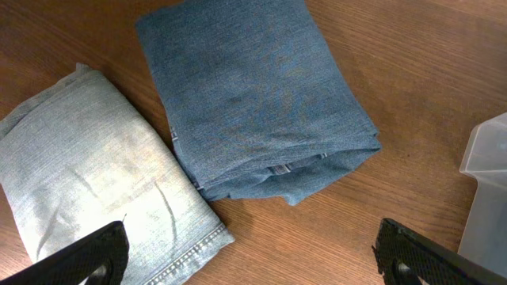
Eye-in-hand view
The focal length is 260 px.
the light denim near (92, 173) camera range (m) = 0.26
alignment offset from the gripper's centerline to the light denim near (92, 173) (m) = left: 0.16; down: 0.07
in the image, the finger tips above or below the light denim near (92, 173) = below
